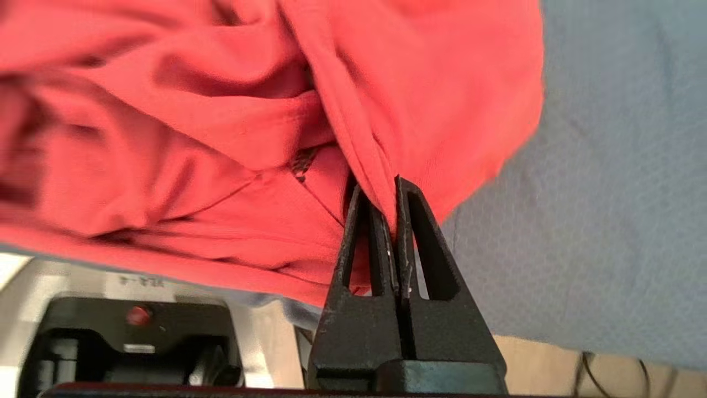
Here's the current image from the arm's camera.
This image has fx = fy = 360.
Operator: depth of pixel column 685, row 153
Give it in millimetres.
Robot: approx. 234 millimetres
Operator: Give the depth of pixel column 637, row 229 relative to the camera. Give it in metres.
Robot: approx. 0.235 metres
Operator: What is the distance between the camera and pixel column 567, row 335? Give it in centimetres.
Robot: approx. 25.4 centimetres
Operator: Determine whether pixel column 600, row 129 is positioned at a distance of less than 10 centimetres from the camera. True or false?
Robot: false
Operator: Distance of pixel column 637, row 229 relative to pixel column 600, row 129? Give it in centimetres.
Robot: approx. 7.1 centimetres
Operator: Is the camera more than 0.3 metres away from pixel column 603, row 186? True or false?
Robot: false
